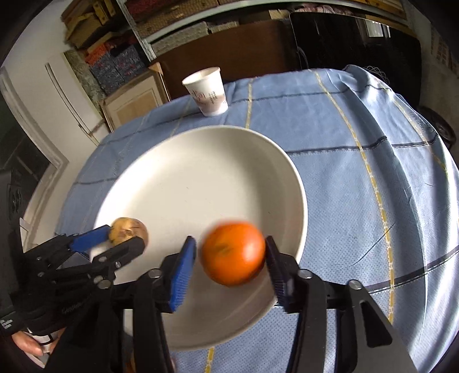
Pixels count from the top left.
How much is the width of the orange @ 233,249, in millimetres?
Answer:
39 mm
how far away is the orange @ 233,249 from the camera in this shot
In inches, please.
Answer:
3.8 in
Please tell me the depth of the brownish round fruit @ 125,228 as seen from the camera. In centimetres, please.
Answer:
16.5 cm
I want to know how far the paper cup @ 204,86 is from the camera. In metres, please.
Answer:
0.261 m
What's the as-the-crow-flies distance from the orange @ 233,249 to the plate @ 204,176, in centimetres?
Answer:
13.4 cm
